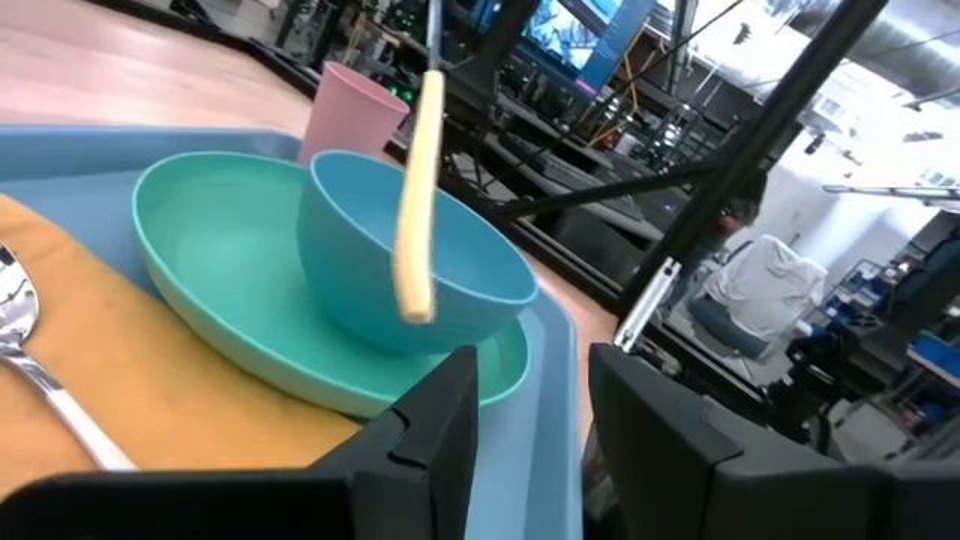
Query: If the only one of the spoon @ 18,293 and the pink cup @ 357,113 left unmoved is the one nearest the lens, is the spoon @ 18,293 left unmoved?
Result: yes
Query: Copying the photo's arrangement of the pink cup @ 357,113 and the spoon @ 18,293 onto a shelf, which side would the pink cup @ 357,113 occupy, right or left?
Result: right
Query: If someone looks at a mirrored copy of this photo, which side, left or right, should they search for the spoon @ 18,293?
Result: right
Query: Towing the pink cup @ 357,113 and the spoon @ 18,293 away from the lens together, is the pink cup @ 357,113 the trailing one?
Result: no
